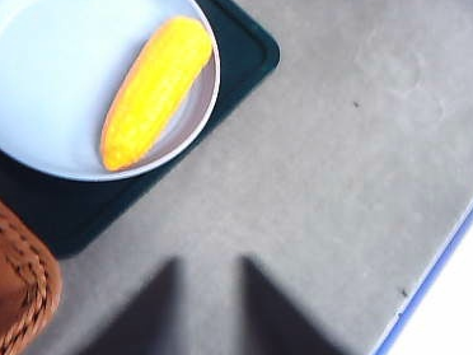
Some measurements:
Between the plate near (50, 34) and the corn near (177, 51), which is wider in real life? The plate.
Which direction, right or left, would a robot push the corn near (177, 51) to get it to the plate near (50, 34)? Left.
The tray near (66, 213) stays where it is. Does the corn near (177, 51) need to be moved left or right to reach it? Left.
Which direction in the image, down or up, should the tray near (66, 213) be moved toward the plate near (50, 34)? Up.
What vertical direction in the picture is the tray near (66, 213) from the corn near (177, 51), up or down? Down.
